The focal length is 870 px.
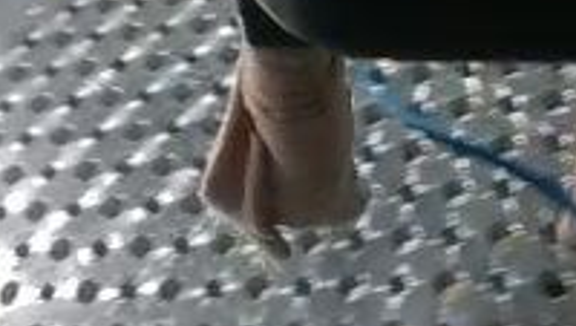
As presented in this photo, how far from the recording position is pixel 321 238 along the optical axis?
0.258 metres

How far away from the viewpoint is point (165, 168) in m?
0.294

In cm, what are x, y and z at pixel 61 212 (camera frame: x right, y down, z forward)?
(-7.2, 1.6, 30.1)

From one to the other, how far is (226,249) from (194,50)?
8.0 centimetres

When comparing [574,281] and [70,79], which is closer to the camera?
[574,281]

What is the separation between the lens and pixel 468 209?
243mm

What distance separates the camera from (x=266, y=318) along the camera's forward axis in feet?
0.826

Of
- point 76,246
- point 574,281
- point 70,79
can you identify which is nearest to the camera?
point 574,281

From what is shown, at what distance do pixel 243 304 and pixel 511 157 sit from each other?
0.088 metres

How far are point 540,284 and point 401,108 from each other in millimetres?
72

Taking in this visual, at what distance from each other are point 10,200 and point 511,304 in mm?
175

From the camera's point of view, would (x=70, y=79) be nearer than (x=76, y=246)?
No

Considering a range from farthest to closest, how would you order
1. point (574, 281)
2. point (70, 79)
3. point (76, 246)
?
point (70, 79)
point (76, 246)
point (574, 281)

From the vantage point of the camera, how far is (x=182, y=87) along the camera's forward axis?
0.308 metres

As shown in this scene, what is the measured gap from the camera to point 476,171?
0.811 feet

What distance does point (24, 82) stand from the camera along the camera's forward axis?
1.107ft

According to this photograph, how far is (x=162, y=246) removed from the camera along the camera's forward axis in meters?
0.278

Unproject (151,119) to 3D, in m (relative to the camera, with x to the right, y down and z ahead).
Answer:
(-0.045, -0.015, 0.305)

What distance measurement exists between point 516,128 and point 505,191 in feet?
0.067

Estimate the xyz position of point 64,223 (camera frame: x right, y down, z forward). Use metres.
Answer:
(-0.071, 0.019, 0.297)

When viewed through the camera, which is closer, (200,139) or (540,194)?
(540,194)

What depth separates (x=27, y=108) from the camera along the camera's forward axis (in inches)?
12.99

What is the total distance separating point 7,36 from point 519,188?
0.698 ft
